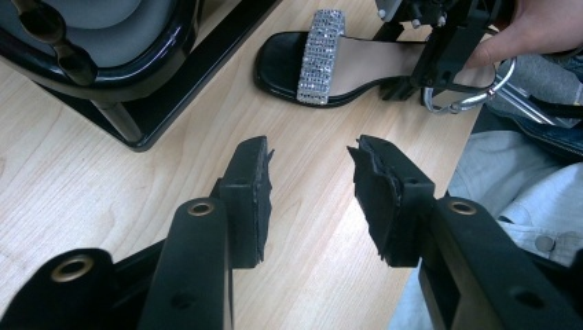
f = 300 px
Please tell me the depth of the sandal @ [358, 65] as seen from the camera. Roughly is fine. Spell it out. Thirty-one centimetres.
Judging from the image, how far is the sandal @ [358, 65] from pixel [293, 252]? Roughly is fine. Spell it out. Twenty centimetres.
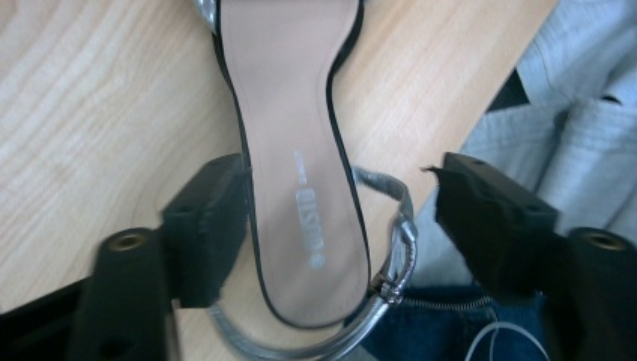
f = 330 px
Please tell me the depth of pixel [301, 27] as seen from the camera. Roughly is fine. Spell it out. Nineteen centimetres.
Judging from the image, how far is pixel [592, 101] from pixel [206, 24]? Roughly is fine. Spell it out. Twenty-six centimetres.
